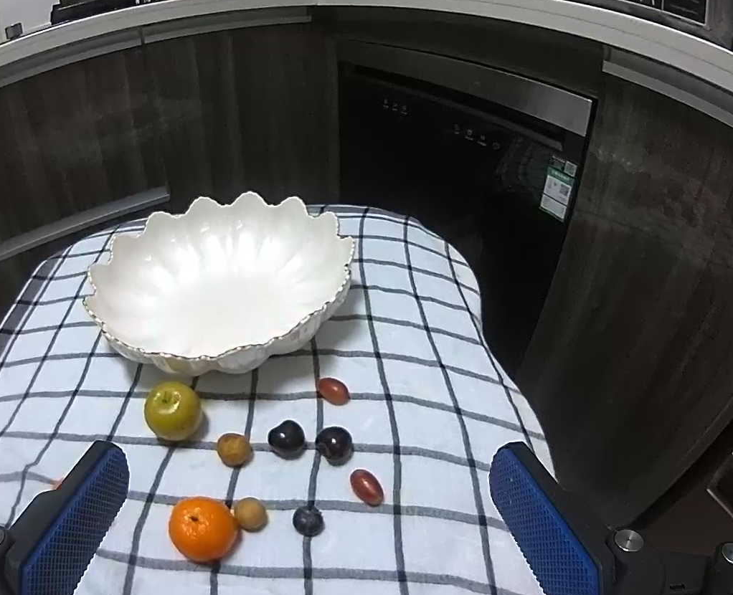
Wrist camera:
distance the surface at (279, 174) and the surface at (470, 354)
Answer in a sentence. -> The surface at (279, 174) and the surface at (470, 354) are 72.5 centimeters apart.
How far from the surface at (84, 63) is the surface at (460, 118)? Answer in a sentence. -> Going straight from the surface at (460, 118) to the surface at (84, 63) covers 66.5 centimeters.
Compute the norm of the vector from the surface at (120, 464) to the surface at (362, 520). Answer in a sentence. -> In the real scene, the surface at (120, 464) and the surface at (362, 520) are separated by 22.9 centimeters, point to point.
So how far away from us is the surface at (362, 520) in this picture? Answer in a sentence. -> Relative to the camera, the surface at (362, 520) sits at a depth of 28.3 centimeters.
